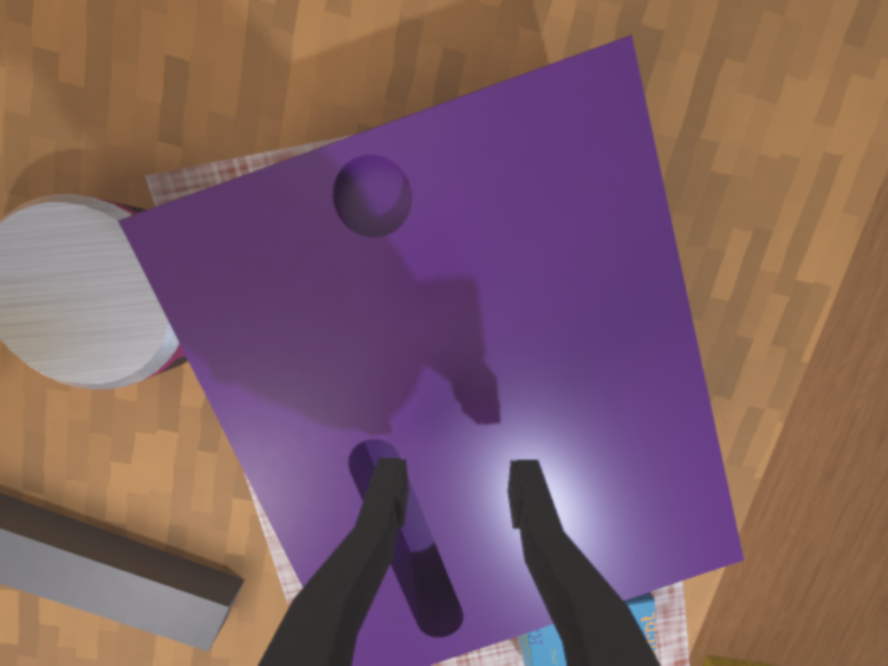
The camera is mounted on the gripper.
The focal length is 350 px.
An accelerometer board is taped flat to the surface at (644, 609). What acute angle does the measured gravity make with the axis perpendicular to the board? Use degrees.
~1°.
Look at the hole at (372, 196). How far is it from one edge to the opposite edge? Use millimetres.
~27 mm.
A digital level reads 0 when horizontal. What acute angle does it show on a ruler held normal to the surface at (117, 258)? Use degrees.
~90°.
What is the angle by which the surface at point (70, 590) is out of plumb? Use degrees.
~90°.
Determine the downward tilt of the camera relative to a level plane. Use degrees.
~80°.
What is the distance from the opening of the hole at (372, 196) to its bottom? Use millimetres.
~9 mm.
